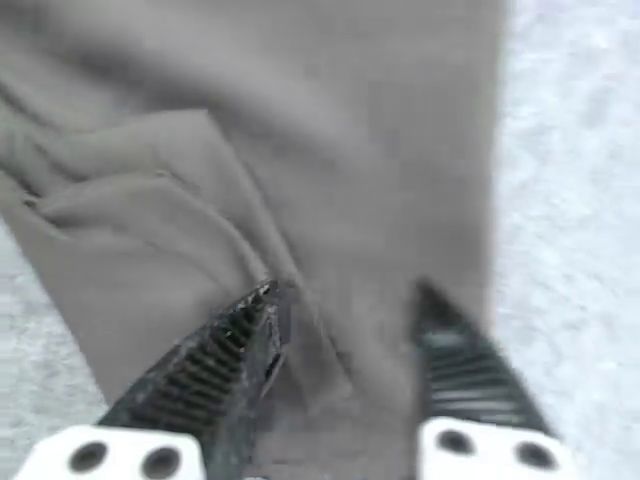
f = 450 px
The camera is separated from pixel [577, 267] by 19.1 cm.
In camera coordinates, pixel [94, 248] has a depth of 13.8 cm.
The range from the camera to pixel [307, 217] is 15.5 cm.
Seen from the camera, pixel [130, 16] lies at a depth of 12.1 cm.
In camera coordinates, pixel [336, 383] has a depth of 17.8 cm.
